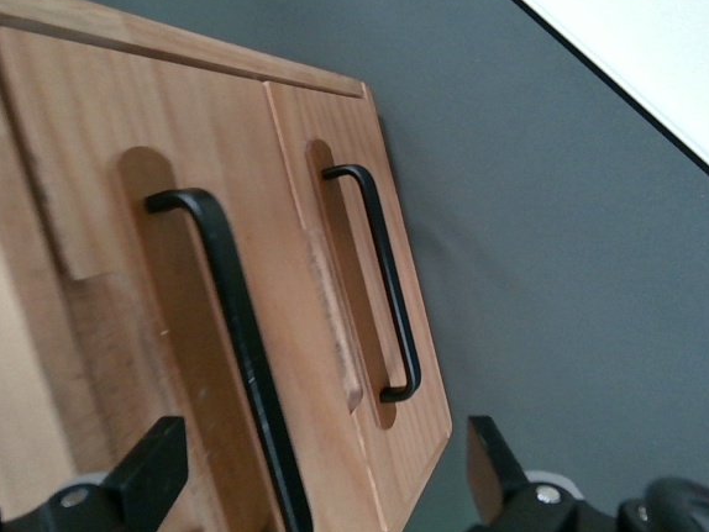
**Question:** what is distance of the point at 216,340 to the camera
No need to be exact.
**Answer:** 0.21 metres

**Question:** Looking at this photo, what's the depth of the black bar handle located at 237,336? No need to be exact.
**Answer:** 0.18 metres

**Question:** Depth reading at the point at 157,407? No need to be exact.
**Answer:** 0.17 metres

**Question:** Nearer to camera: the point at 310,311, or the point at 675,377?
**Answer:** the point at 310,311

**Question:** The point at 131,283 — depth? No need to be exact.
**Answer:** 0.17 metres

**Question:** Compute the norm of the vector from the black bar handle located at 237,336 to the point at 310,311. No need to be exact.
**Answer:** 0.10 metres

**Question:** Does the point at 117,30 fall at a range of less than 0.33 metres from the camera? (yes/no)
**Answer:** yes

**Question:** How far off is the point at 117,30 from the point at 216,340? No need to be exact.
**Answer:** 0.13 metres

